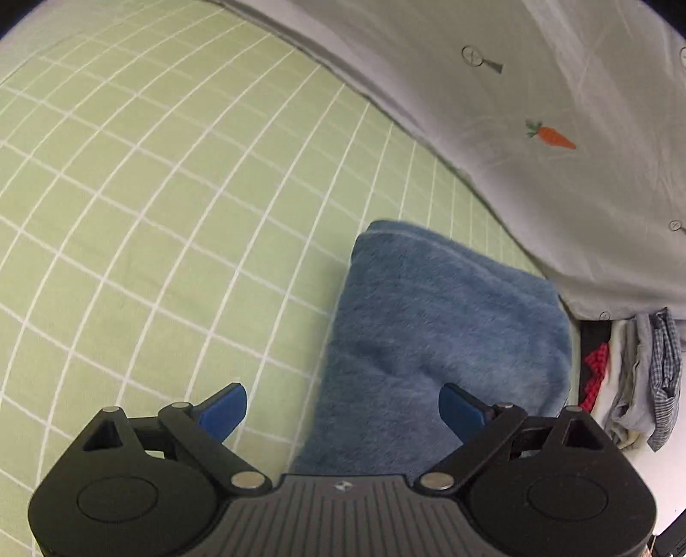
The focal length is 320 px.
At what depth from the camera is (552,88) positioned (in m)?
0.214

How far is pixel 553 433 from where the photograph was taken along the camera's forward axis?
2.77 inches

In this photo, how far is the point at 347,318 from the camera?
7.78 inches

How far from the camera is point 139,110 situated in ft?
0.594

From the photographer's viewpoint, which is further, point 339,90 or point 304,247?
point 339,90

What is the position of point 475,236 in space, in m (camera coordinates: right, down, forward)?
(0.179, -0.100, 0.378)

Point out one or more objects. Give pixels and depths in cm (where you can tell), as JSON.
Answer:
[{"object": "green checked bed", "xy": [150, 214], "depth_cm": 18.1}, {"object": "folded blue garment", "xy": [429, 334]}]

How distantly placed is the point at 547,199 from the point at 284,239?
14.82 inches

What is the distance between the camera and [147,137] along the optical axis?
18.4cm

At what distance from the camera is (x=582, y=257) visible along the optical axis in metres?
0.416

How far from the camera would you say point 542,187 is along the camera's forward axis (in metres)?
0.351

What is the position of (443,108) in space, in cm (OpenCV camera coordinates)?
(13.0, -24.6, 31.4)

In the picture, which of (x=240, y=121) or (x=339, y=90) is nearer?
(x=240, y=121)

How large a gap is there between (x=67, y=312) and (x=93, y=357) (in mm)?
32

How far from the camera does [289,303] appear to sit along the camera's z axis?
0.750 feet

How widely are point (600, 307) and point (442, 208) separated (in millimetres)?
431

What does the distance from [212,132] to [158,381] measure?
0.620ft

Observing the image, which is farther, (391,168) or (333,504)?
(391,168)
